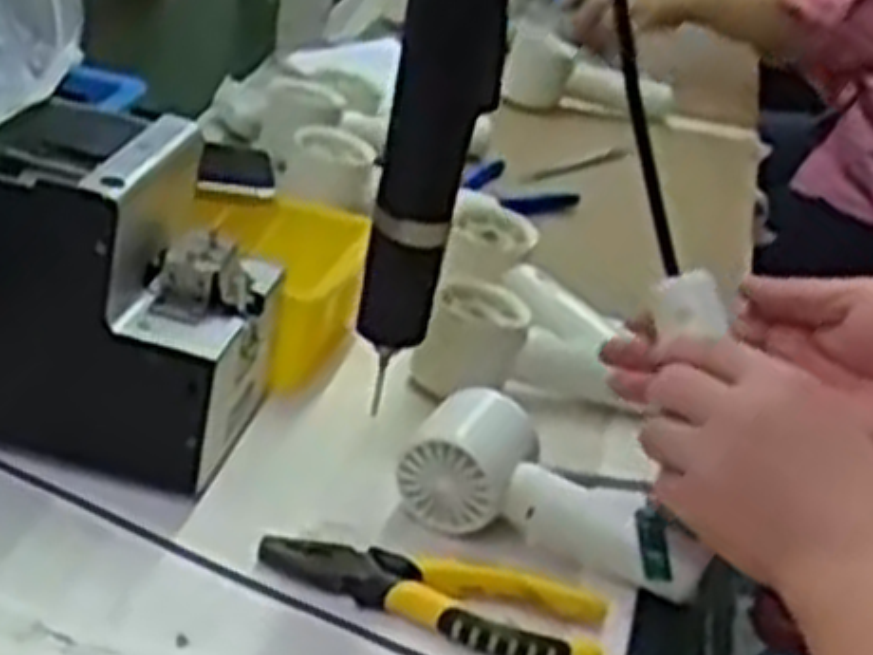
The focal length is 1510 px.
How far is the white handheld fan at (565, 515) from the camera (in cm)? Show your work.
Opposite edges: (413, 434), (700, 579)
Real span ~ 15.4 cm
Apparent span = sqrt((700 - 413)**2 + (579 - 434)**2) = 322 px
Depth = focal length * real span / apparent span = 1510 * 15.4 / 322 = 72.2 cm
